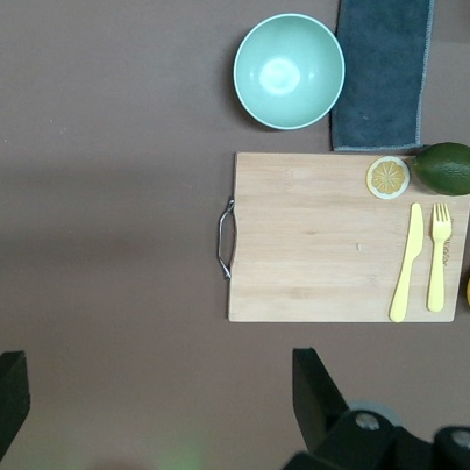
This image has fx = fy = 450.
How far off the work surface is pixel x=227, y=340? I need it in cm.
about 0.0 centimeters
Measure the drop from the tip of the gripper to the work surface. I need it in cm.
about 43.9 centimeters
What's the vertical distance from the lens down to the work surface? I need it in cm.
about 59.1 centimeters
